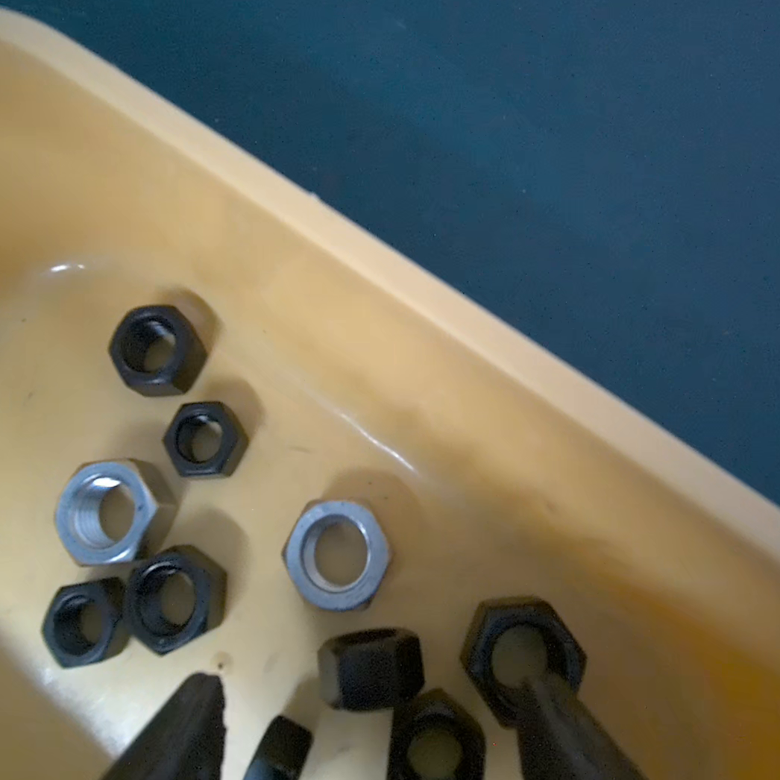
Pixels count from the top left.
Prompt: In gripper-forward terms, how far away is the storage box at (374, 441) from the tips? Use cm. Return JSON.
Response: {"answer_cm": 5.5}

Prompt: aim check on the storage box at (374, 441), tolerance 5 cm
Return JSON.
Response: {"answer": true}

